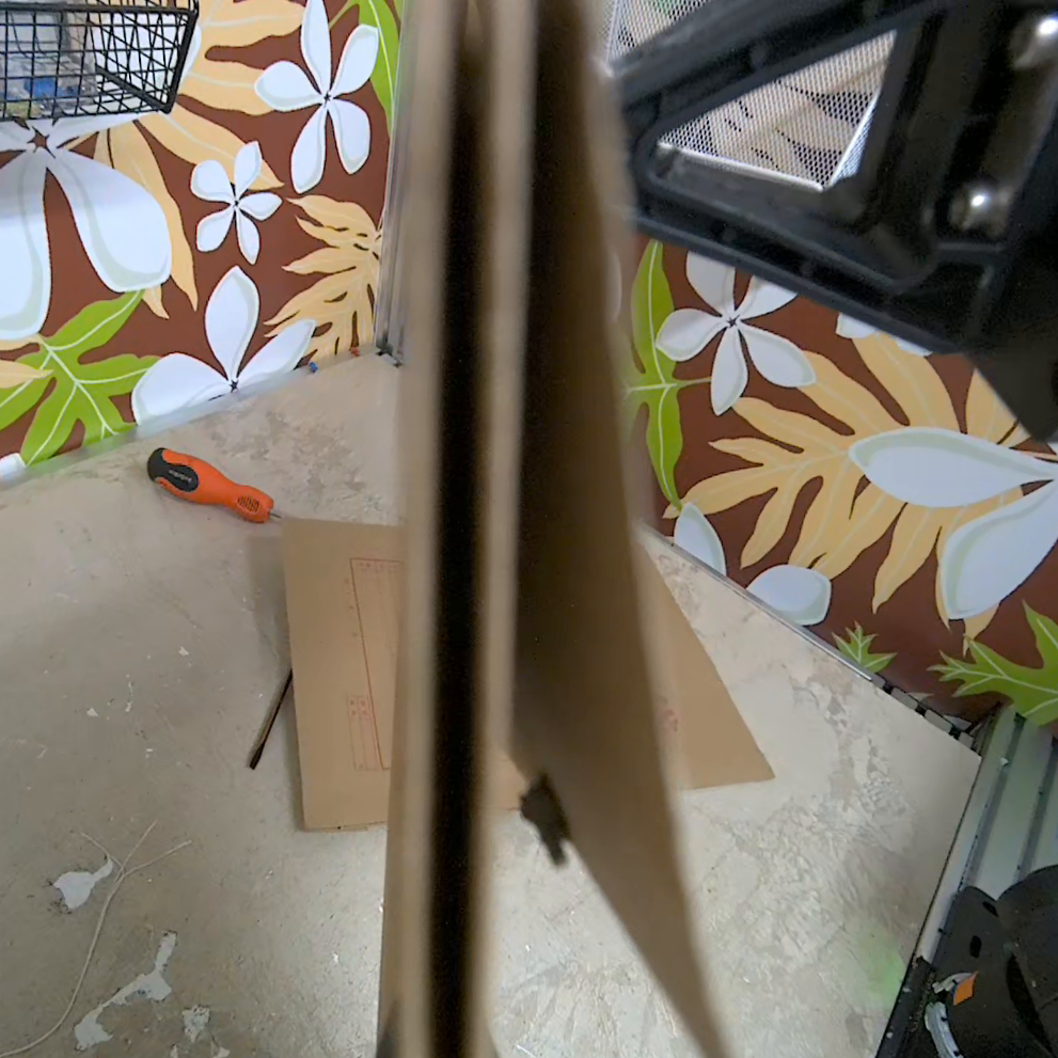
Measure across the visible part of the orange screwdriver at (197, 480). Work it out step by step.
Physical span: about 10.9 cm
Edge pixels: (148, 463), (272, 508)
Span in pixels = sqrt((272 - 148)^2 + (508 - 463)^2) = 132 px
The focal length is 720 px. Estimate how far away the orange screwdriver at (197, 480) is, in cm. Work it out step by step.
Distance from the camera = focal length * physical span / span in pixels = 720 * 10.9 / 132 = 59.5 cm
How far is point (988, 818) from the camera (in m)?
0.53
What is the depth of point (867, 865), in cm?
49.0
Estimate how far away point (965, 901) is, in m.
0.48
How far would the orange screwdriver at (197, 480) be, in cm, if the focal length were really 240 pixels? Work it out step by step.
Distance from the camera = focal length * physical span / span in pixels = 240 * 10.9 / 132 = 19.8 cm
